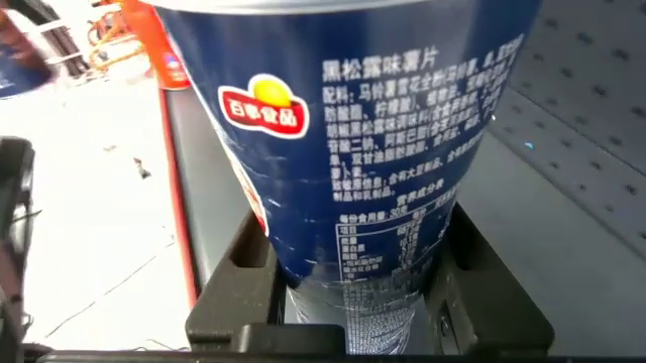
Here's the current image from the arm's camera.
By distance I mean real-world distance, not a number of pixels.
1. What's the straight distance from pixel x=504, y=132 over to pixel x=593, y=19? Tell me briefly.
The distance is about 4.5 in.
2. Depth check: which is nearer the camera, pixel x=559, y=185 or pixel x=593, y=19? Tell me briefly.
Pixel x=593, y=19, I think.
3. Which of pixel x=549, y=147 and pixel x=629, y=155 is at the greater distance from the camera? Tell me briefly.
Pixel x=549, y=147 is farther.
